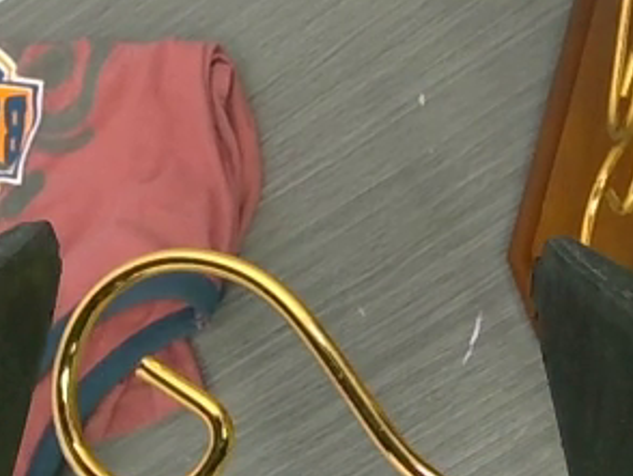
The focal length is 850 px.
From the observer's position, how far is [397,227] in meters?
0.429

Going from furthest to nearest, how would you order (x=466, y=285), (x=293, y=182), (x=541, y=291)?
(x=293, y=182) → (x=466, y=285) → (x=541, y=291)

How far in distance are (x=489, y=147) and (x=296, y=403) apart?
0.526ft

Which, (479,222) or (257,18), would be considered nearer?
(479,222)

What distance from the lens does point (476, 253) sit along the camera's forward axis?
1.364ft

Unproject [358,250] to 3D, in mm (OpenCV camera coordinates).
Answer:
(21, 6, 434)

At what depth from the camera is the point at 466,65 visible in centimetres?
43.1

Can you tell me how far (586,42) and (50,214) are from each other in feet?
0.981

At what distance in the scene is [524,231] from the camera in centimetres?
40.8

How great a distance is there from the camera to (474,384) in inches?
16.03

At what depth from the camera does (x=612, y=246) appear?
0.386m

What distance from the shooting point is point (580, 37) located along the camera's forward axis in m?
0.402

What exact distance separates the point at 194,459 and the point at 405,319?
0.426ft

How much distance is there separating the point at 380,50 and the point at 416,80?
0.027m

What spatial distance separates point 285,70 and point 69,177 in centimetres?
13.5

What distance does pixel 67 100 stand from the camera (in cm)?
47.7

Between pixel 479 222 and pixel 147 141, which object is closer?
pixel 479 222

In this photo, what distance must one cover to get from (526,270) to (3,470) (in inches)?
12.29

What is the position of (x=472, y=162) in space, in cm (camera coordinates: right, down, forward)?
(7.8, -3.8, 42.3)

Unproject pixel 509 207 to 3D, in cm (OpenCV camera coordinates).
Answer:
(9.4, -1.5, 41.4)

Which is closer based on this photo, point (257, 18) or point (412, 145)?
point (412, 145)

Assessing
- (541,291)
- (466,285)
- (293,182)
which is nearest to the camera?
(541,291)

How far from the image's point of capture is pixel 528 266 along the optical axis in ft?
1.320
